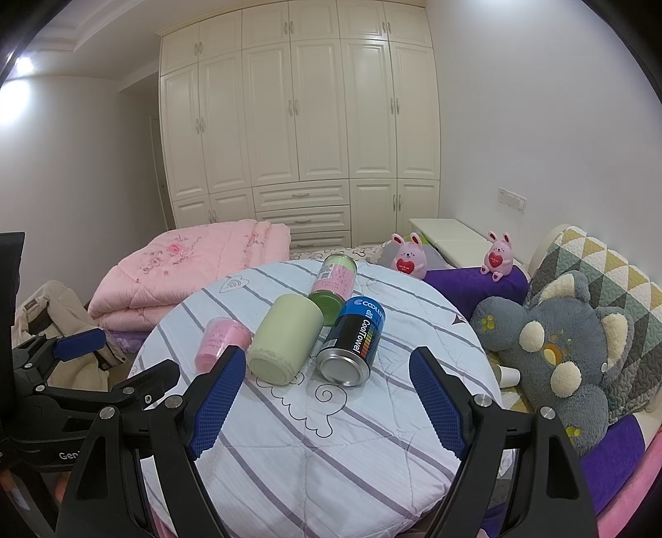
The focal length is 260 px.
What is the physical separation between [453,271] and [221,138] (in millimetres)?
1964

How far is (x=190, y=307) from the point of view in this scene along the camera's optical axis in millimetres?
461

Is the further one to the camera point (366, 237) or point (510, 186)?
point (366, 237)

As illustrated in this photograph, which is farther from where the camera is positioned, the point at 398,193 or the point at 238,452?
the point at 398,193

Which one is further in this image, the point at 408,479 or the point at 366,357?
the point at 366,357

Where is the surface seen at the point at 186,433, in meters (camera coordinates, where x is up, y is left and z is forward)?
(-0.048, 0.045, 0.063)

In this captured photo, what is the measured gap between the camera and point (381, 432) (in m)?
0.232

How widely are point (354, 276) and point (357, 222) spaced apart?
1755mm

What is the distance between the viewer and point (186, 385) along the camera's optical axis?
29.2 centimetres

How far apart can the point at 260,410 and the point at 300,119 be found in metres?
2.032

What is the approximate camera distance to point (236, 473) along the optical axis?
0.190 meters

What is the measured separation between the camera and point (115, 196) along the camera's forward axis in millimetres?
2108

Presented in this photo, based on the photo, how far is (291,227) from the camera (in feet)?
6.960

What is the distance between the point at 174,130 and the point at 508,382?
2.676m

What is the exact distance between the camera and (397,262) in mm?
759

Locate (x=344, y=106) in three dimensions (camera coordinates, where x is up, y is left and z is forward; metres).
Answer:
(1.386, -0.143, 1.653)

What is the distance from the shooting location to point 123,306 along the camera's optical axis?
86.2cm
